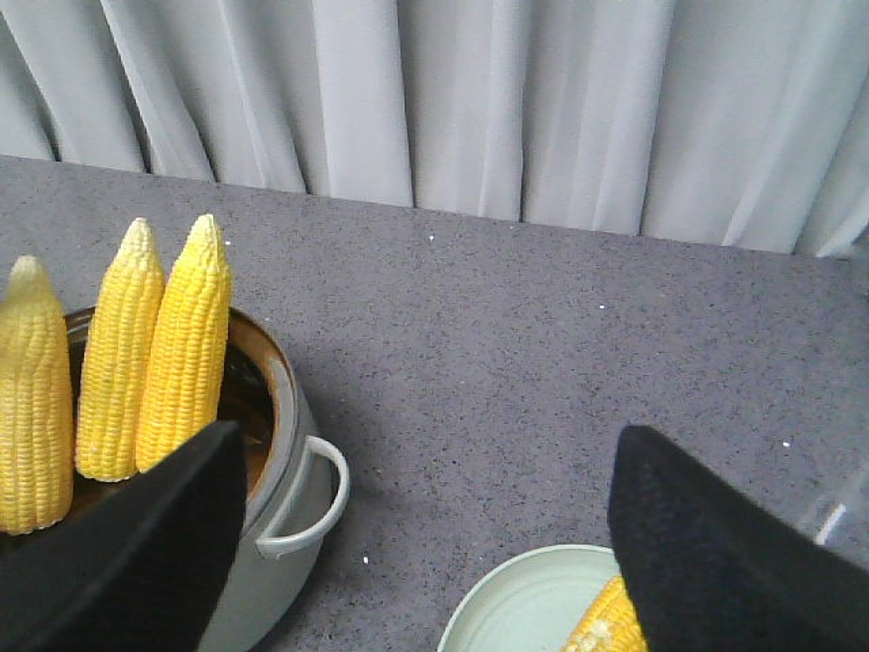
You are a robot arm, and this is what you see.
In the wrist camera image, the vertical offset of the green plate @ (530, 603) from the gripper's pointing line is 27.0 centimeters down.
To reach the pot @ (293, 505), the hand has to go left.
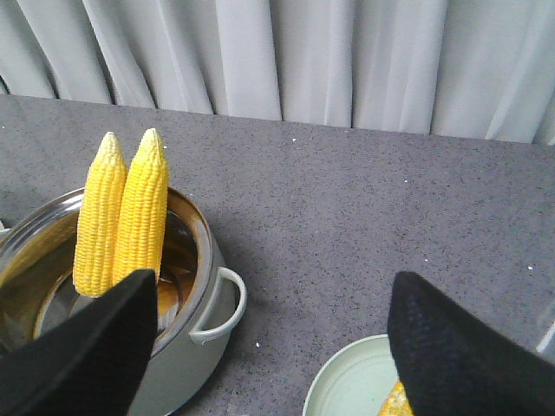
In the wrist camera image, the vertical offset of the green plate @ (353, 383) from the gripper's pointing line is 26.2 centimeters down.
To reach the green plate @ (353, 383), the hand has to go right.
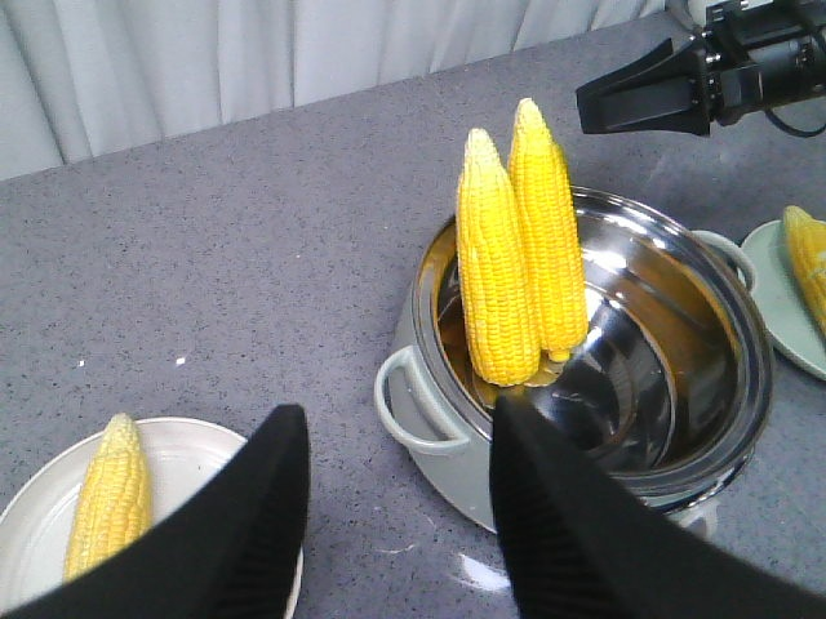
In the wrist camera image, the vertical offset of the beige plate @ (187, 450) from the gripper's pointing line is 20.1 centimeters down.
To reach the beige plate @ (187, 450), the hand has to go left.
